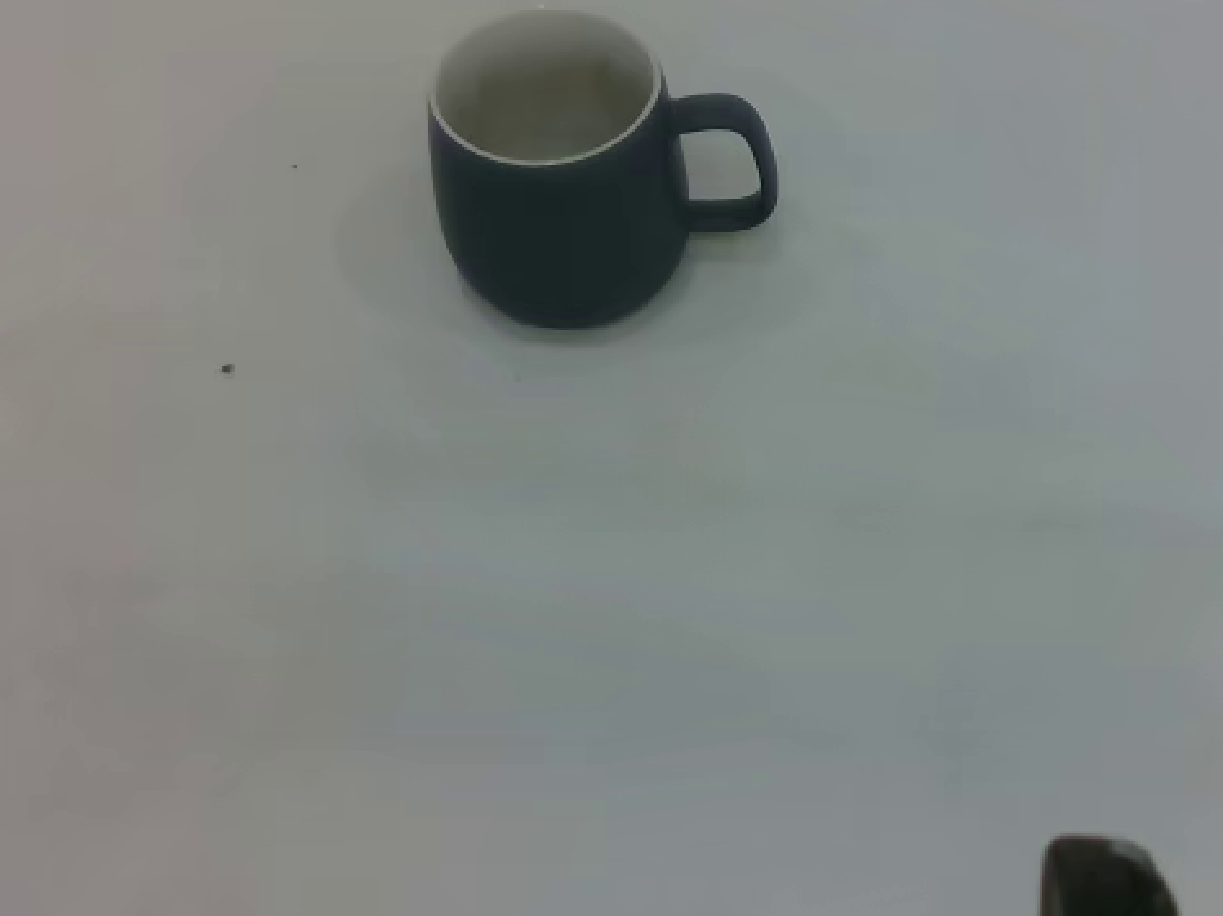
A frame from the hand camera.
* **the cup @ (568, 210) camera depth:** 21.3 inches.
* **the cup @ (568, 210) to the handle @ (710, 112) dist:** 3.0 inches.
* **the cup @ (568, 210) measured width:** 4.0 inches.
